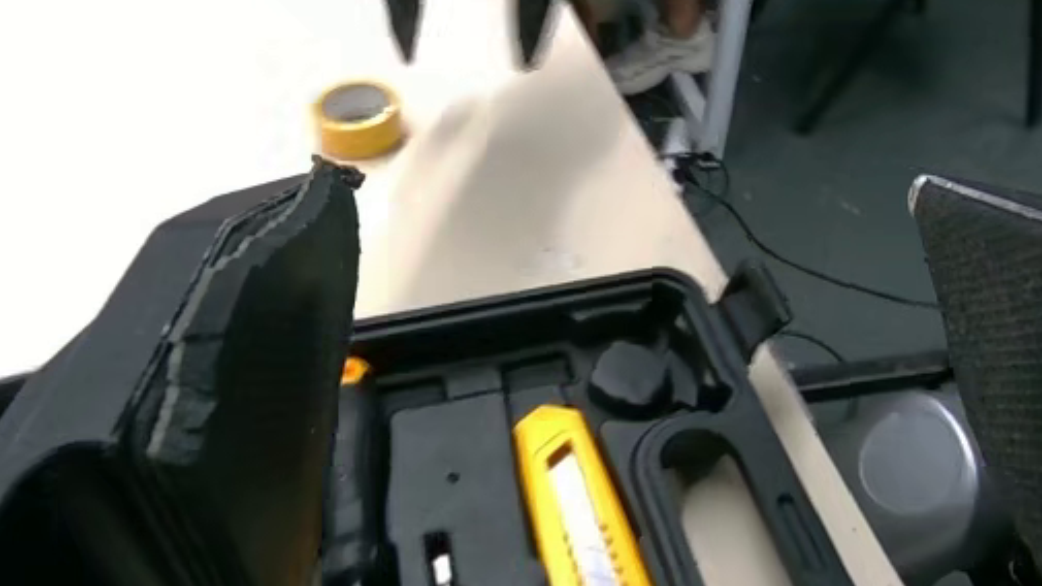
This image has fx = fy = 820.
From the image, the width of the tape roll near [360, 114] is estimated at 4.6 cm.
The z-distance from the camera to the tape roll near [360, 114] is 46.8 cm.
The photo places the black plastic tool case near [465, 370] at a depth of 31.2 cm.
